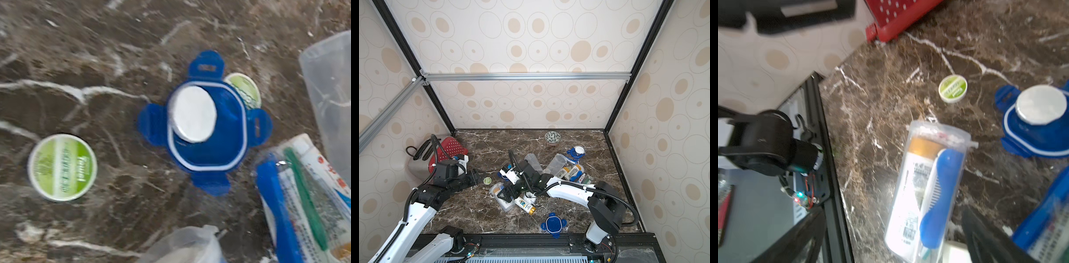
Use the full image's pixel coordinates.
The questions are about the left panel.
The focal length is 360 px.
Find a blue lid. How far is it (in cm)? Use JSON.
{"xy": [206, 156], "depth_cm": 32.1}
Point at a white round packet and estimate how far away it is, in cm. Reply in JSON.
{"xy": [193, 114], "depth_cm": 31.0}
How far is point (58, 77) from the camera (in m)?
0.281
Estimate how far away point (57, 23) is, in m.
0.288
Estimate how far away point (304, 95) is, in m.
0.409
